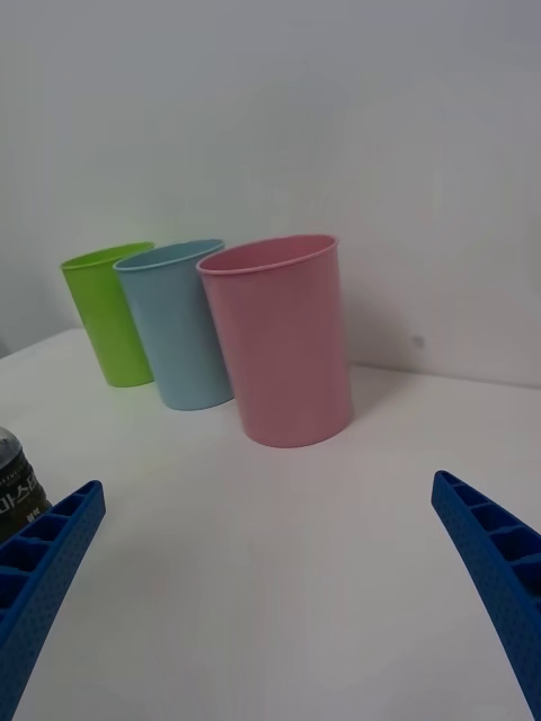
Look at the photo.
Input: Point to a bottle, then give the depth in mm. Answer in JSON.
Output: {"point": [17, 473], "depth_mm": 393}
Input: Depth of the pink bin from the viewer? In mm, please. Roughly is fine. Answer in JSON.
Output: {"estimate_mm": 472}
